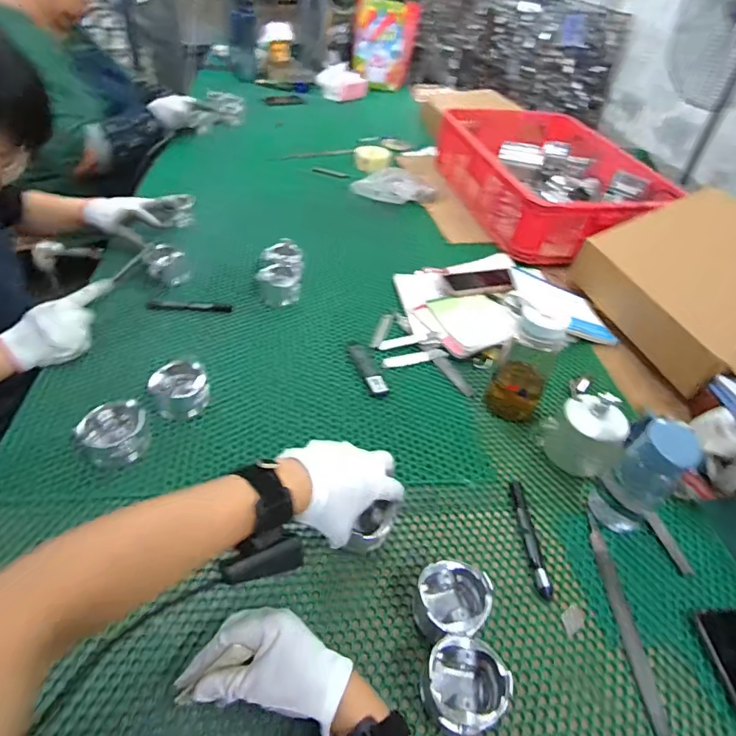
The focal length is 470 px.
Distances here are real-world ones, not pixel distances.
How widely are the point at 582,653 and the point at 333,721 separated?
0.275 metres

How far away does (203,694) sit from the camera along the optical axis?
39.6 centimetres

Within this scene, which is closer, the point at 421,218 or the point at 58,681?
the point at 58,681

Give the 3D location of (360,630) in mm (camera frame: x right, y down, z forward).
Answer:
(-8, 270, 480)

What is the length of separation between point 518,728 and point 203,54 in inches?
97.49

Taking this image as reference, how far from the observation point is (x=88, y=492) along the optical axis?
0.559 metres

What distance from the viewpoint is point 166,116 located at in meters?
1.280

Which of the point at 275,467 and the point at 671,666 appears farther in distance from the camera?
the point at 671,666

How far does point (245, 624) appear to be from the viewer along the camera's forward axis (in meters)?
0.408

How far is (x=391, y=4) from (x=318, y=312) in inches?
60.24

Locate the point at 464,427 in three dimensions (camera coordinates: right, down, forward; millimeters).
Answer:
(140, 87, 680)

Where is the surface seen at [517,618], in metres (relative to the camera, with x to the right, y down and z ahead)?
(0.162, 0.272, 0.507)

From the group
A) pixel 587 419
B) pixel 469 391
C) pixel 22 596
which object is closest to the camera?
pixel 22 596

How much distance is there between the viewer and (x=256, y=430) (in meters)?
0.646

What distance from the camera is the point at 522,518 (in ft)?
1.919

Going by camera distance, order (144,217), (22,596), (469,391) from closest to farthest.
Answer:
(22,596) < (469,391) < (144,217)

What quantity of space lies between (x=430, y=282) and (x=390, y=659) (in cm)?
64.3

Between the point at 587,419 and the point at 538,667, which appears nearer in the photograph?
the point at 538,667

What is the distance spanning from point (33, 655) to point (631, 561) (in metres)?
0.587

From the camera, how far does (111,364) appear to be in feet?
2.286

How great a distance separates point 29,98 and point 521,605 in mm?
866

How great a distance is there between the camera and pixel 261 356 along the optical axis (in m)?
0.751

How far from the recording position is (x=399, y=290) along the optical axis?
2.907ft
